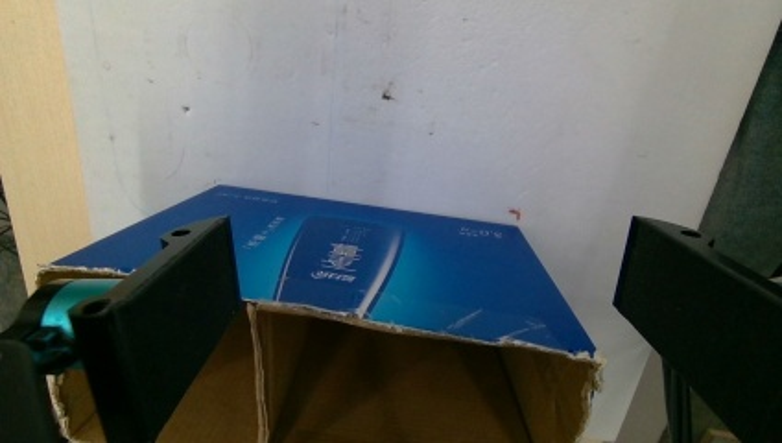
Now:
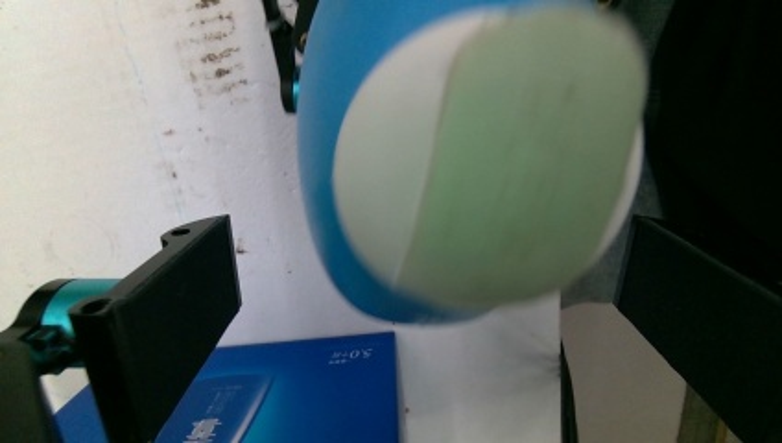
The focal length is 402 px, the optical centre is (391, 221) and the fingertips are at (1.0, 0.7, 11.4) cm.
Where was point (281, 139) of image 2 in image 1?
out of view
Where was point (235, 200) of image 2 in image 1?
[400, 36]
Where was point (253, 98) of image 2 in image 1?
out of view
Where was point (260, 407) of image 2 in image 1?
[401, 248]
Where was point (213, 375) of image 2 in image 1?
[335, 216]
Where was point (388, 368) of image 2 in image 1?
[519, 250]
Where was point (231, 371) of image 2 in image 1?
[355, 217]
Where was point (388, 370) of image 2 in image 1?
[519, 252]
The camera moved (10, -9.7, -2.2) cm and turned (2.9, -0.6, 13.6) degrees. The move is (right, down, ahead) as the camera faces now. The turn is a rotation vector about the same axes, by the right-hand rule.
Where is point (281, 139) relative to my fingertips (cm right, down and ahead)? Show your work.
Match in image 1: out of view, so can't triangulate
Estimated depth ≈ 29.5 cm
Right of the camera = (x − centre x) × depth / focal length = (281 − 391) × 29.5 / 402 = -8.1 cm
Down from the camera = (y − centre y) × depth / focal length = (139 − 221) × 29.5 / 402 = -6.0 cm
Offset = (right, down, depth) − fingertips = (-8.1, -6.0, 29.5) − (1.0, 0.7, 11.4) = (-9.1, -6.7, 18.1) cm
Is that point where the fingertips would close? no
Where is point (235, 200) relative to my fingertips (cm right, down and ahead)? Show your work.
Match in image 1: (400, 36)
Lens distortion: small
With the camera's turn undone = (400, 36) rotated by (-2.9, 0.6, -13.6) degrees = (363, 62)
Parallax in y = 62 − 200 = -138 px
Pixels from centre = 62 − 221 = -159 px
Depth = (focal length × move down − pixels from centre × move ahead) / parallax = (402 × (-9.7) − (-159) × (-2.2)) / (-138) = (-3899.4 − 349.8) / (-138) = -4249.2 / (-138) = 30.8 cm
Right of the camera = (x − centre x) × depth / focal length = (235 − 391) × 30.8 / 402 = -12.0 cm
Down from the camera = (y − centre y) × depth / focal length = (200 − 221) × 30.8 / 402 = -1.6 cm
Offset = (right, down, depth) − fingertips = (-12.0, -1.6, 30.8) − (1.0, 0.7, 11.4) = (-13.0, -2.3, 19.4) cm
Is that point where the fingertips would close? no
